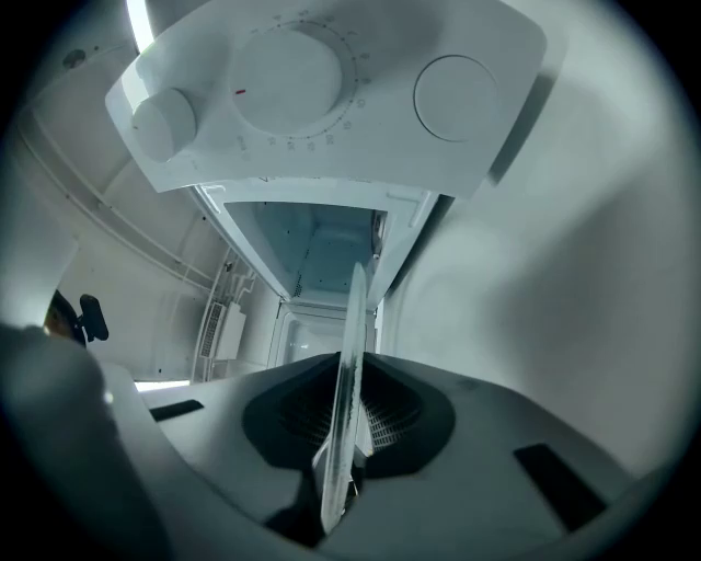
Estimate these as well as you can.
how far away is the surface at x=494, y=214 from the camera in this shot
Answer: 3.3 in.
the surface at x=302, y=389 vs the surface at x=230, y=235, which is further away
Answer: The surface at x=230, y=235.
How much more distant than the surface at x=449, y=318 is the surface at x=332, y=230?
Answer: 14.2 in.
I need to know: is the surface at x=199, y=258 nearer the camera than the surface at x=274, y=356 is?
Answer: No.
